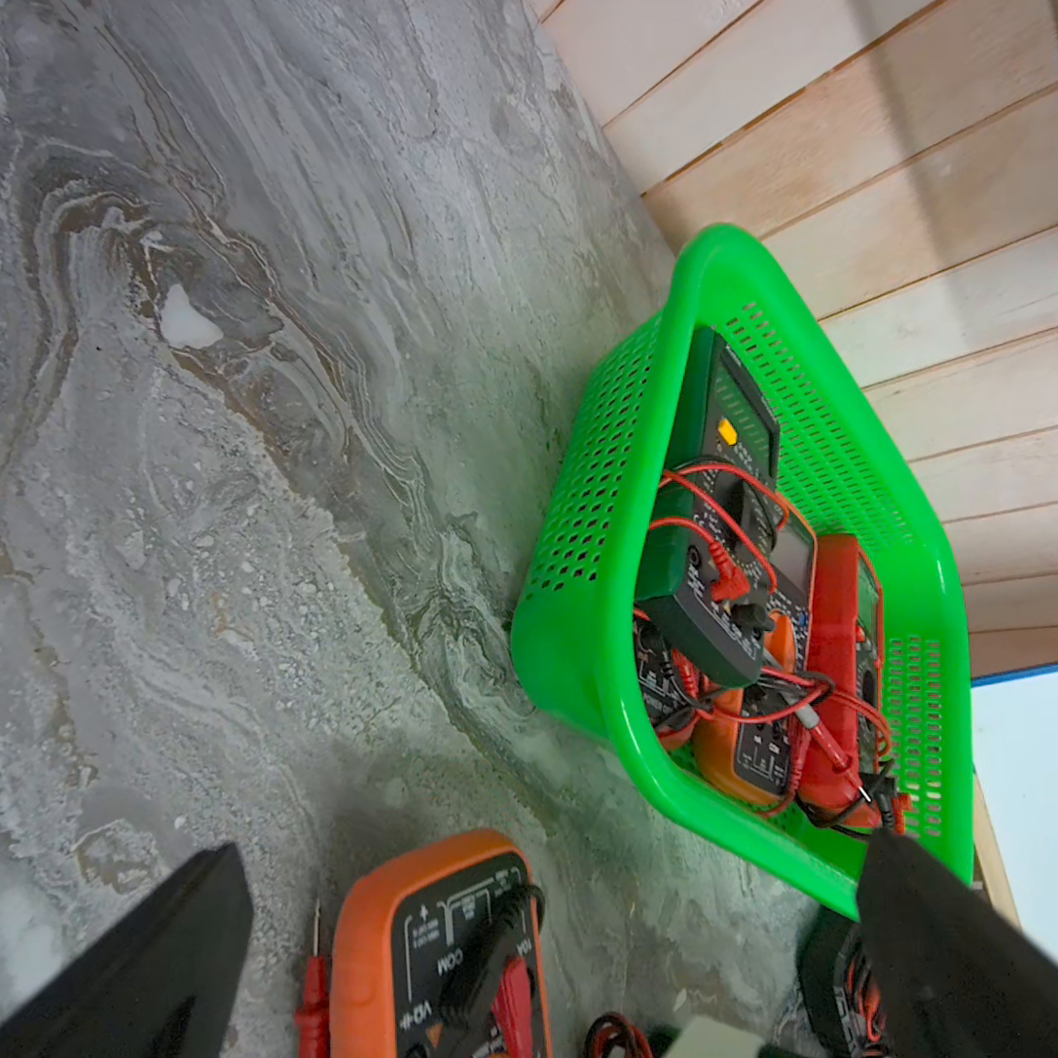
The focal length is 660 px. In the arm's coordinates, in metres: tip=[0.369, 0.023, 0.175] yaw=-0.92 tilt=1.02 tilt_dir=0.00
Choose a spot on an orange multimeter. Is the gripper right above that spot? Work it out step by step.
Orange multimeter: pixel (437, 983)
Spot straight below the gripper: (190, 776)
Error right in the picture: about 0.065 m
Error up in the picture: about -0.058 m
Picture right, in the arm's axes = (cos(yaw), sin(yaw)) = (cos(-0.92), sin(-0.92)) = (0.606, -0.796)
Picture up, in the arm's axes = (-sin(yaw), cos(yaw)) = (0.796, 0.606)
Move = error right * picture right + error up * picture up = 0.065 * (0.606, -0.796) + (-0.058) * (0.796, 0.606) = (-0.007, -0.087) m
Target = tip + move = (0.369, 0.023) + (-0.007, -0.087) = (0.362, -0.064) m
Length of the move = sqrt((-0.007)^2 + (-0.087)^2) = 0.087 m
Lined up (within 0.02 m)? 0.087 >= 0.02, so no
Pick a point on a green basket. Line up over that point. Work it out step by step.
Green basket: pixel (846, 476)
Spot straight below the gripper: (190, 776)
Error right in the picture: about 0.360 m
Error up in the picture: about 0.152 m
Picture right, in the arm's axes = (cos(yaw), sin(yaw)) = (cos(-0.92), sin(-0.92)) = (0.606, -0.796)
Picture up, in the arm's axes = (-sin(yaw), cos(yaw)) = (0.796, 0.606)
Move = error right * picture right + error up * picture up = 0.360 * (0.606, -0.796) + 0.152 * (0.796, 0.606) = (0.339, -0.194) m
Target = tip + move = (0.369, 0.023) + (0.339, -0.194) = (0.708, -0.171) m
Length of the move = sqrt(0.339^2 + (-0.194)^2) = 0.391 m
Lined up to begin with (within 0.02 m)? 0.391 >= 0.02, so no
